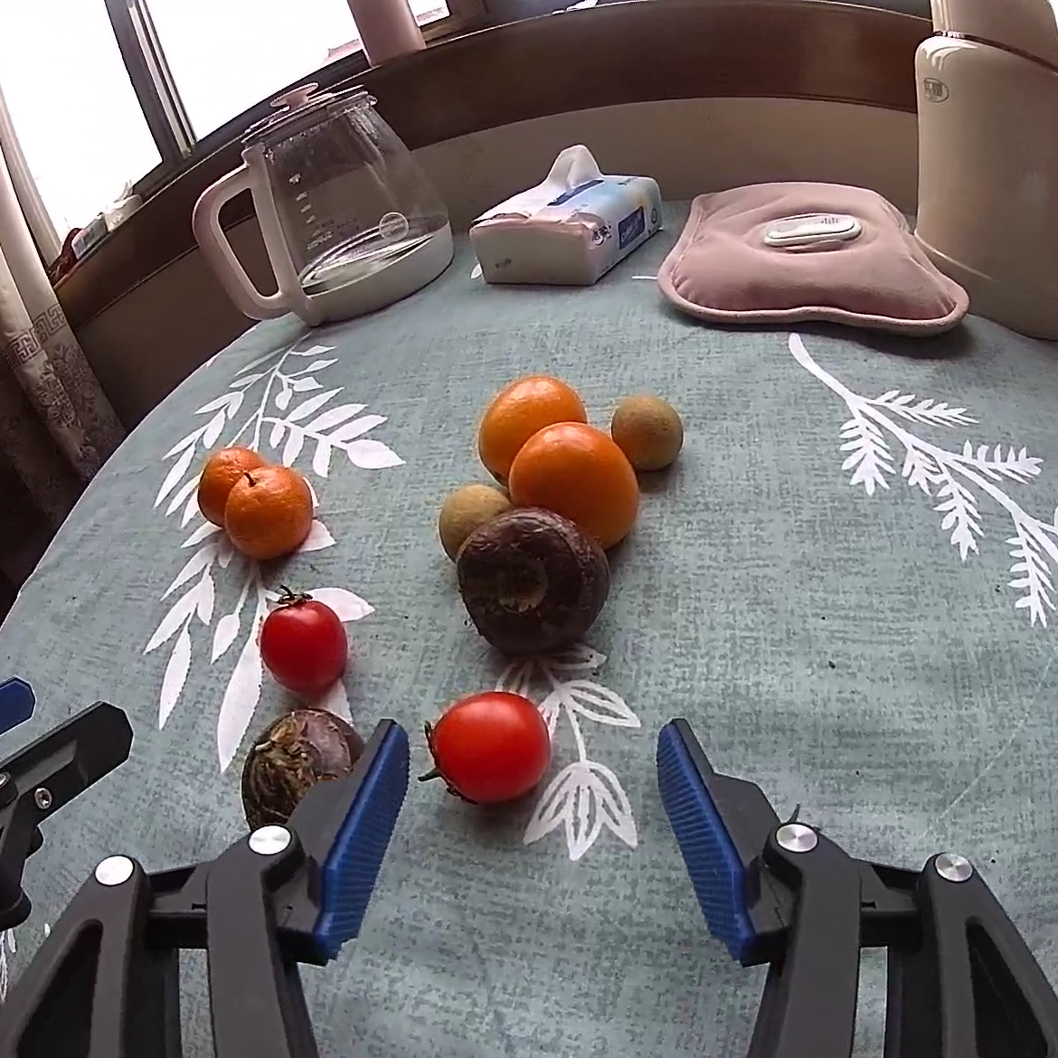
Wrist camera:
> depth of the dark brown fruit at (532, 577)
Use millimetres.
I'd estimate 147 mm.
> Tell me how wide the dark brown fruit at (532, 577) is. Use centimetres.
I'd say 4.1 cm.
